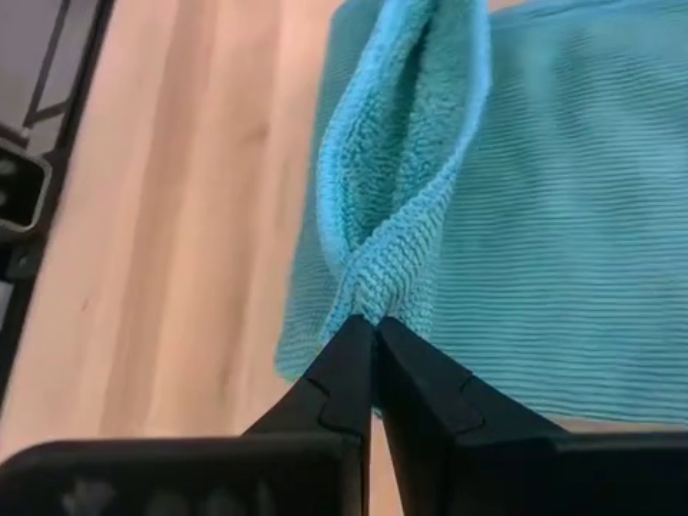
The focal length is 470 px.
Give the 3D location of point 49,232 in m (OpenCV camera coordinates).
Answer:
(-0.168, -0.014, 0.262)

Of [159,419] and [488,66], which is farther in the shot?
[159,419]

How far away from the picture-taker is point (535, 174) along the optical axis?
0.158 meters

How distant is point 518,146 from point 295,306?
0.317 ft

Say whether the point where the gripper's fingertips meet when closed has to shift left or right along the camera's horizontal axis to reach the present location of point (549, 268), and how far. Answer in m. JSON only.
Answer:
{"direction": "right", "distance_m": 0.055}

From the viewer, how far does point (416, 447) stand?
0.076 meters

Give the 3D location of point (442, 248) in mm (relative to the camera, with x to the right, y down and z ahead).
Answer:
(34, -3, 161)

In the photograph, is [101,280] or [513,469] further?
[101,280]

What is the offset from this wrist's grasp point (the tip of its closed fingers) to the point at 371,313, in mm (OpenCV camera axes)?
(-3, -5, 1)

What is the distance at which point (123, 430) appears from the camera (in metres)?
0.196

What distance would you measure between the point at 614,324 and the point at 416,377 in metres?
0.088

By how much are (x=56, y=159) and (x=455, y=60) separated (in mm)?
237

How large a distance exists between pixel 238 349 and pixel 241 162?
8.7 cm

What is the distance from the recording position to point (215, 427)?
178 mm

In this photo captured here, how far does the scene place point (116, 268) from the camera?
0.229m

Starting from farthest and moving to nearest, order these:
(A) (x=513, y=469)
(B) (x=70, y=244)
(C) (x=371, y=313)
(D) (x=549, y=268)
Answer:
1. (B) (x=70, y=244)
2. (D) (x=549, y=268)
3. (C) (x=371, y=313)
4. (A) (x=513, y=469)

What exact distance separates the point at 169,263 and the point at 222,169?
1.98 inches

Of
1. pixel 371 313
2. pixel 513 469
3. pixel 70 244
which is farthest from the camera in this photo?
pixel 70 244

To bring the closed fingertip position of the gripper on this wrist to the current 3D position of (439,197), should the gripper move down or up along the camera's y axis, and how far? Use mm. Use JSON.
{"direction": "up", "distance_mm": 35}

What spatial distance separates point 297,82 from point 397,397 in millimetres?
175

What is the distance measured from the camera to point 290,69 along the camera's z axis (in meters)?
0.224

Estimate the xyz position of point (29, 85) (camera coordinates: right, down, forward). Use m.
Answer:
(-1.455, -0.799, 2.117)

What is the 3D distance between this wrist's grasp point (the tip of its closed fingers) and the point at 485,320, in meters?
0.051

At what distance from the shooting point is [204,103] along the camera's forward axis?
242mm

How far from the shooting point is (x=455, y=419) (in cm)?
6.3

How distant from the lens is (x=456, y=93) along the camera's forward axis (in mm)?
147

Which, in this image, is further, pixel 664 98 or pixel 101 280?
pixel 101 280
